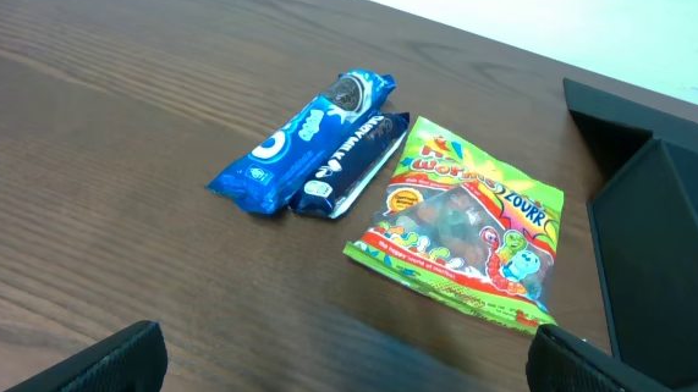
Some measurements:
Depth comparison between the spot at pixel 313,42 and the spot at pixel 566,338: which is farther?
The spot at pixel 313,42.
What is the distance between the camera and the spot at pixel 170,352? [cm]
Approx. 20 centimeters.
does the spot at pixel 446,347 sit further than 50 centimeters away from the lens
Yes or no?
No.
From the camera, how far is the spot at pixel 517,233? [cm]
Approx. 29 centimeters.
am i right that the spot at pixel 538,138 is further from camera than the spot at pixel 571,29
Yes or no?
No.
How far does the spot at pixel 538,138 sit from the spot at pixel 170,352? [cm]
Approx. 38 centimeters.
